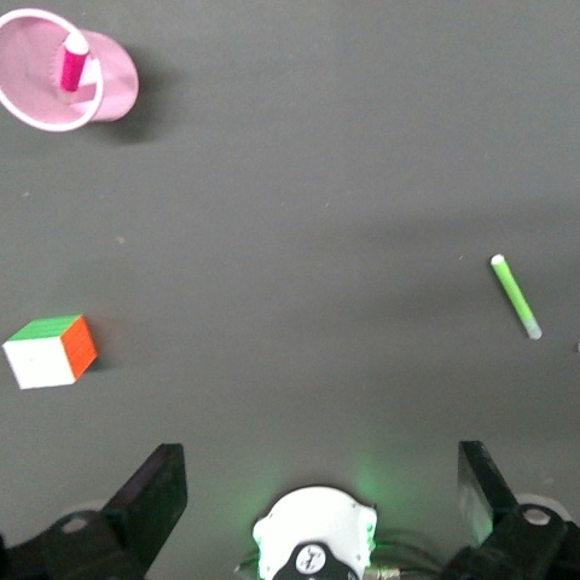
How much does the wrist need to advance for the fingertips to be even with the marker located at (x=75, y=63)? Roughly 23.6 cm ahead of the tips.
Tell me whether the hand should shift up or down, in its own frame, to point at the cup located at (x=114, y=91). In the tool frame, the vertical direction toward the cup located at (x=114, y=91) is up.
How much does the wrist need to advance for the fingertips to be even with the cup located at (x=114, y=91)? Roughly 27.6 cm ahead of the tips.
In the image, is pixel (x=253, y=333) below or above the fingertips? In the image, pixel (x=253, y=333) is above the fingertips.
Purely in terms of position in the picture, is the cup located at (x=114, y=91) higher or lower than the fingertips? The cup located at (x=114, y=91) is higher in the picture.
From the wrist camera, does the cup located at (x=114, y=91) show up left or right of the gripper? Looks like left.
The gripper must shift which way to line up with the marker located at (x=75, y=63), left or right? Left, judging by the image.
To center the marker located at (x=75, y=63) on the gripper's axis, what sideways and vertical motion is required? Go 21.7 cm to the left and 23.2 cm up.
